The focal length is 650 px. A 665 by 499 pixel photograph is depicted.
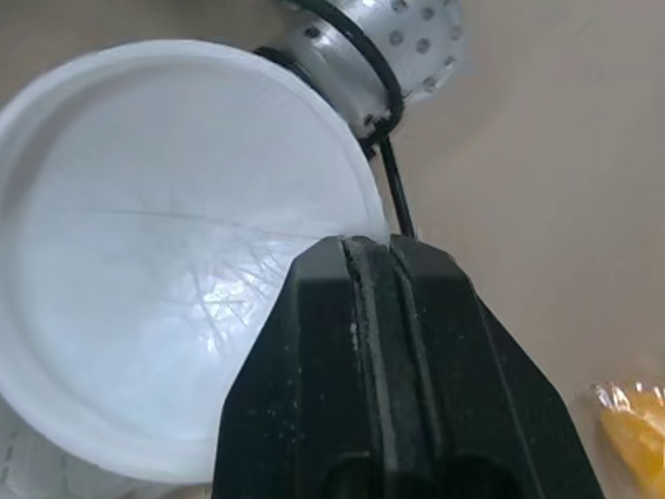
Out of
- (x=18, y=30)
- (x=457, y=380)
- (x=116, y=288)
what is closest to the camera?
(x=457, y=380)

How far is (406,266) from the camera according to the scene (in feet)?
0.26

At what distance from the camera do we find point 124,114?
95 mm

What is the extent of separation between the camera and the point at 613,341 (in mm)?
388

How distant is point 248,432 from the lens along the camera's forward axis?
6.2 cm

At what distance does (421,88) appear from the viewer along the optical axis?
0.793 ft

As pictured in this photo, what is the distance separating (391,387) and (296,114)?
5.3 cm

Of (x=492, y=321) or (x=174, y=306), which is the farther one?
(x=174, y=306)

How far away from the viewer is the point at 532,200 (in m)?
0.35

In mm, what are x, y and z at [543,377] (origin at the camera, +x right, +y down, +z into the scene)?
(22, 13, 69)

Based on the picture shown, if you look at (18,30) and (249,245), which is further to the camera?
(18,30)

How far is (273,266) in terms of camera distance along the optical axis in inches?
4.16

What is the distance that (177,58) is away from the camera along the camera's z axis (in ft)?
0.31

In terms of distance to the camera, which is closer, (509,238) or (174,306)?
(174,306)

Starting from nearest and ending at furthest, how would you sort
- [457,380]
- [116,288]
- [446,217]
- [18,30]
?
1. [457,380]
2. [116,288]
3. [18,30]
4. [446,217]

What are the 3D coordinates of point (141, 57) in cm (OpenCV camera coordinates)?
(-2.8, -2.8, 9.1)

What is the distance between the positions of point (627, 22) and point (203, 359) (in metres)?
0.38

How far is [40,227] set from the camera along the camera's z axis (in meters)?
0.09

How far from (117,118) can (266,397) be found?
52 mm

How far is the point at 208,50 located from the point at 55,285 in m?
0.04

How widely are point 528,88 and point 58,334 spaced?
1.026ft

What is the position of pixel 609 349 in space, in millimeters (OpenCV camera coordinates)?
(162, 58, 387)

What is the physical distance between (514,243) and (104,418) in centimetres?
28.8
